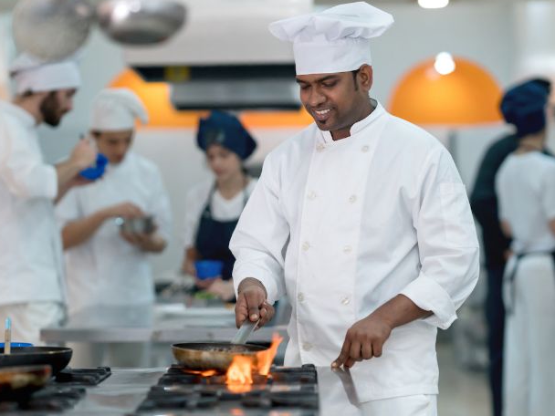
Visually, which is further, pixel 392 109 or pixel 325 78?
pixel 392 109

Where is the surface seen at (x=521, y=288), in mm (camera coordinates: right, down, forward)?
(1064, 352, 4567)

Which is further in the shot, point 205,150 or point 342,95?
point 205,150

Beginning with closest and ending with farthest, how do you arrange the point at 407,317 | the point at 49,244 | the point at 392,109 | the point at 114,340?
the point at 407,317 < the point at 114,340 < the point at 49,244 < the point at 392,109

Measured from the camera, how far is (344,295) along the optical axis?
2.12m

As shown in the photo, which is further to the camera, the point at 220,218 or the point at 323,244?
the point at 220,218

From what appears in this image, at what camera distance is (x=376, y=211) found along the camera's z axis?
213 centimetres

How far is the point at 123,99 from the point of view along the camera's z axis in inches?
166

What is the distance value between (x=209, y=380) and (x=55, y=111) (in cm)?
209

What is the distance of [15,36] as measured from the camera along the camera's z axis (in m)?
2.94

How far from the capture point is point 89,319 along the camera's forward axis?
10.5 ft

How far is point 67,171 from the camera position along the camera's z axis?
3509mm

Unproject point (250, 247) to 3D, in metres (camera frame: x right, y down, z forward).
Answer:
(-0.06, 0.09, 2.29)

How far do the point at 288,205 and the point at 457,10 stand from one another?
7.40 m

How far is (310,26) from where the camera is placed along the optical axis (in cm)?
214

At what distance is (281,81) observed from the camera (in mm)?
5428

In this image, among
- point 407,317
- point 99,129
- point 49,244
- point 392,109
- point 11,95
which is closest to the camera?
point 407,317

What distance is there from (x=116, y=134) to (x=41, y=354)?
2.60 meters

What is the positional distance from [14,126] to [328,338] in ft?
5.52

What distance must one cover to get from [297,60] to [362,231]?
379 mm

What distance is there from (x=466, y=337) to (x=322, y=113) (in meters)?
6.02

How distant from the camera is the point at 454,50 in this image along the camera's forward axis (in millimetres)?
9271

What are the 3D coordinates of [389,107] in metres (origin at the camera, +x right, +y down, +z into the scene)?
(1.01, -0.91, 9.43)
